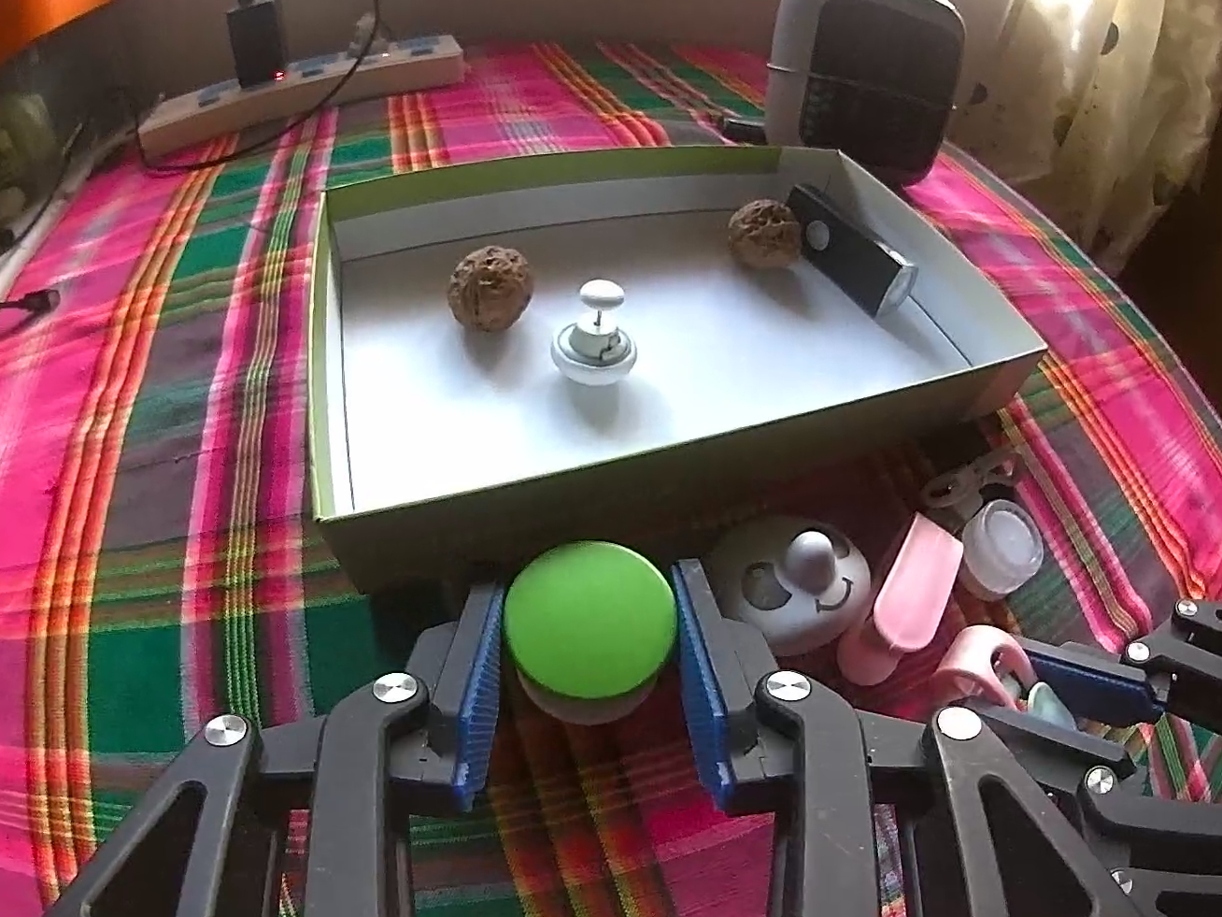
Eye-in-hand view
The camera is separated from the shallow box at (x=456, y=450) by 160 mm.
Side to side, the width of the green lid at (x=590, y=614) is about 32 mm.
